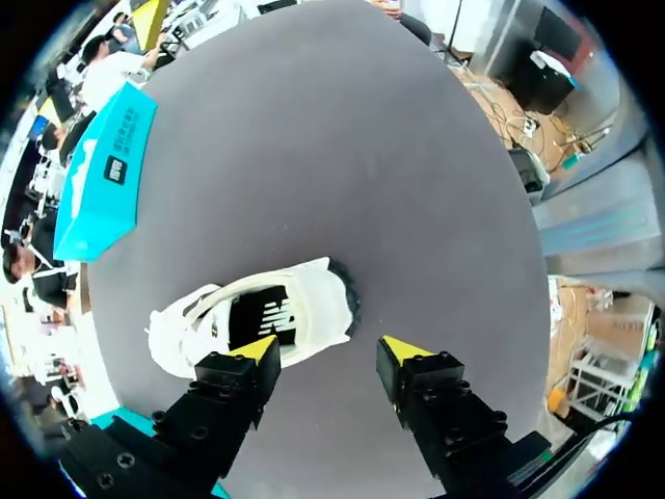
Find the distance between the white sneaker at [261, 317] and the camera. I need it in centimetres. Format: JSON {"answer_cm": 20.3}
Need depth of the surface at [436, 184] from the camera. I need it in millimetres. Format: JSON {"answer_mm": 235}
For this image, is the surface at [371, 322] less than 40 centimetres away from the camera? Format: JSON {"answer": true}
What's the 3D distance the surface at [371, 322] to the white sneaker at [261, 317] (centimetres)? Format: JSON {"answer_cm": 11.7}
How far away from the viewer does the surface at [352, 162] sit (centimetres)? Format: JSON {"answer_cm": 25.1}
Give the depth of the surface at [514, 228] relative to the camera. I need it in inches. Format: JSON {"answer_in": 8.4}
